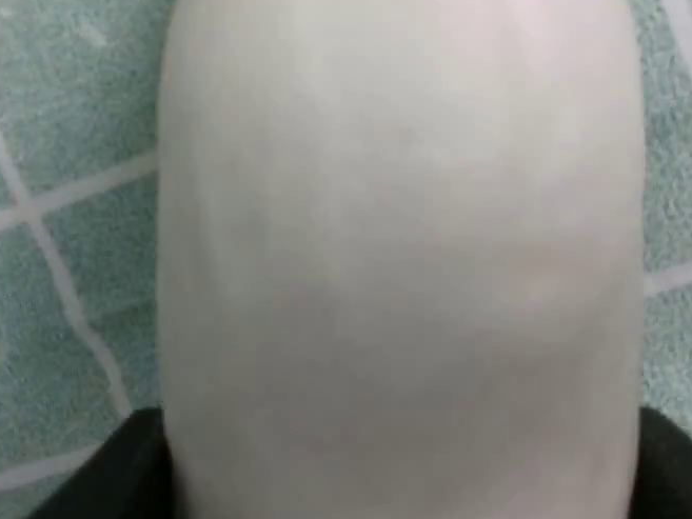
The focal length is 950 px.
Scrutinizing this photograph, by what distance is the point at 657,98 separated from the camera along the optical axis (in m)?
0.120

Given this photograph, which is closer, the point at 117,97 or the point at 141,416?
the point at 141,416

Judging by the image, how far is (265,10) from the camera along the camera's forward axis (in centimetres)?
8.7

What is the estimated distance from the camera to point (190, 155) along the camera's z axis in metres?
0.092

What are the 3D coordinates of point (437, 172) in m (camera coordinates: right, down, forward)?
(0.008, -0.008, 0.084)

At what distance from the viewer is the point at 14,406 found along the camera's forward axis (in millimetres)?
158

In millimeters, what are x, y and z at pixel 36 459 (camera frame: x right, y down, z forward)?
(-51, 33, 160)

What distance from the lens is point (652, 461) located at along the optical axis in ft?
0.323

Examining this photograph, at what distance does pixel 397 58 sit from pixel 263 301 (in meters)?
0.025

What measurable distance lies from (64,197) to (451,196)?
7.9 centimetres

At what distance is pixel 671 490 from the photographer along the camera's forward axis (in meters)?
0.093

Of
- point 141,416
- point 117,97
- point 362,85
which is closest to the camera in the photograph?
point 362,85

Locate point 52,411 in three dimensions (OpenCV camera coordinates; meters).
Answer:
(-0.047, 0.024, 0.156)

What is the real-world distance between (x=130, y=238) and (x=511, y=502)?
76 mm

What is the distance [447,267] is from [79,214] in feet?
0.253

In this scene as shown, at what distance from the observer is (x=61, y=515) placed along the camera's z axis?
91 millimetres

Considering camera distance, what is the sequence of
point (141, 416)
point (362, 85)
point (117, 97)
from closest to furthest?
point (362, 85)
point (141, 416)
point (117, 97)

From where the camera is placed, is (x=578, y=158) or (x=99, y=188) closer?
(x=578, y=158)

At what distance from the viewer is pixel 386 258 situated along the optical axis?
0.278 ft

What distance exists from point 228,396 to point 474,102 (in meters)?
0.037

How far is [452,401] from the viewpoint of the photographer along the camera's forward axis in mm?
88

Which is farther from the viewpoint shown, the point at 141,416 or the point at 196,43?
the point at 141,416

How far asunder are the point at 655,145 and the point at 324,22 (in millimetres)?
56
